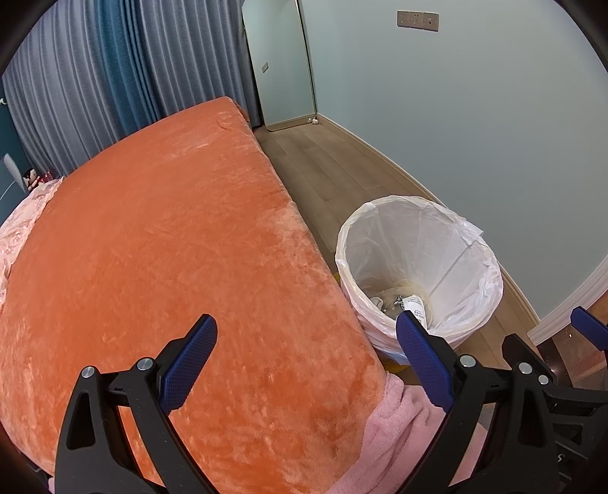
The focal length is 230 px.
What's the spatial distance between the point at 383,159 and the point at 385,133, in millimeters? 160
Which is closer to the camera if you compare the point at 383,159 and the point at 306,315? point at 306,315
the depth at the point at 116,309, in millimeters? 300
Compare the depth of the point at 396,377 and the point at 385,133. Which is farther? point at 385,133
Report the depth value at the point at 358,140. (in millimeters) 1465
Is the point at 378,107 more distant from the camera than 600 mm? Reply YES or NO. YES.
